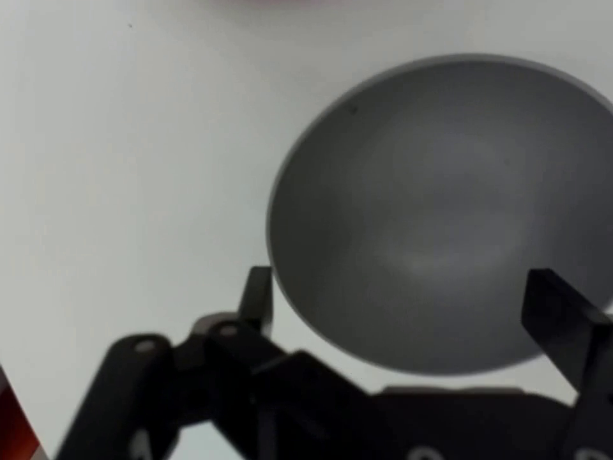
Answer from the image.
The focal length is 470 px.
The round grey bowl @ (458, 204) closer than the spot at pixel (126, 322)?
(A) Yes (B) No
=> A
